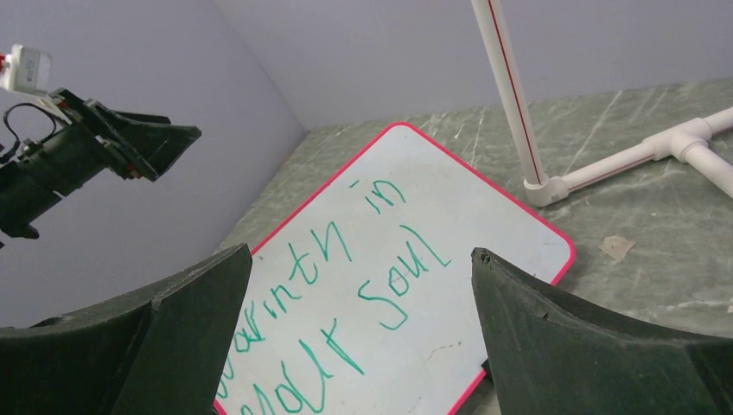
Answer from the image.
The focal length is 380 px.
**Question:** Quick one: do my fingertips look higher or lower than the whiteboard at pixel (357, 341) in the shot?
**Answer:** In the shot, the fingertips appear higher than the whiteboard at pixel (357, 341).

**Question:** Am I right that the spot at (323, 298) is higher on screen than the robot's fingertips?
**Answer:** No.

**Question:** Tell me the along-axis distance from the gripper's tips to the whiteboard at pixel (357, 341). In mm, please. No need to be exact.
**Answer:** 73 mm in the pointing direction.

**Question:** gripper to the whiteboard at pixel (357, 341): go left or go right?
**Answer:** Easy: left.

